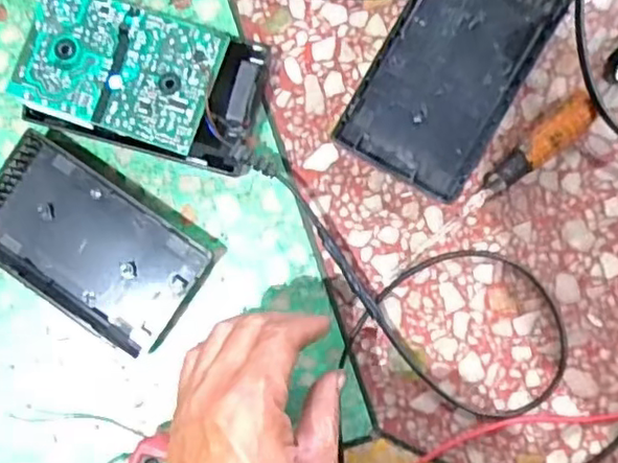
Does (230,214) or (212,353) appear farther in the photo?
(230,214)

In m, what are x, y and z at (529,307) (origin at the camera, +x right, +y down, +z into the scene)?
(0.141, 0.049, 0.447)

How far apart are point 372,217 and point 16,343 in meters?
0.259

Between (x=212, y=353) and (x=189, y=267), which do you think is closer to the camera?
(x=212, y=353)

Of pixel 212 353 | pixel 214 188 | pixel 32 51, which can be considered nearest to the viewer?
pixel 212 353

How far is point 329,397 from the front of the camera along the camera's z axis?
35.3 centimetres

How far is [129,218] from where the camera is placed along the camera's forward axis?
1.484ft

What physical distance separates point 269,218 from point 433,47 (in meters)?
0.155

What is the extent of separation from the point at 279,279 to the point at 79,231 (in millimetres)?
141

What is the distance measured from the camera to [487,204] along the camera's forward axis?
1.473 ft

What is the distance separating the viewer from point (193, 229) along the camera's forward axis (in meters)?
0.454

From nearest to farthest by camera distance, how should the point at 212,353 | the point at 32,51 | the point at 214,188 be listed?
the point at 212,353
the point at 32,51
the point at 214,188

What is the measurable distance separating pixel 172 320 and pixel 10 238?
127 mm

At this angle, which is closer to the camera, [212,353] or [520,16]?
[212,353]

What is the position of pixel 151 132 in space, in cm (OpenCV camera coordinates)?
(-9.6, -6.0, 40.6)

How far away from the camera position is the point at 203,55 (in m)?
0.410

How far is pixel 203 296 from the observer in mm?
456

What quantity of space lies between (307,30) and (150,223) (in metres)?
0.168

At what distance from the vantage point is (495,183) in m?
0.436

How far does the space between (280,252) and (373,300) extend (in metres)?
0.069

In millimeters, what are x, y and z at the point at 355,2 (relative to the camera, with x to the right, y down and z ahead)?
(30, -154, 457)

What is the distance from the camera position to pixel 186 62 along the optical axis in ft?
1.344

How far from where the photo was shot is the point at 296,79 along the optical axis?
45.6cm
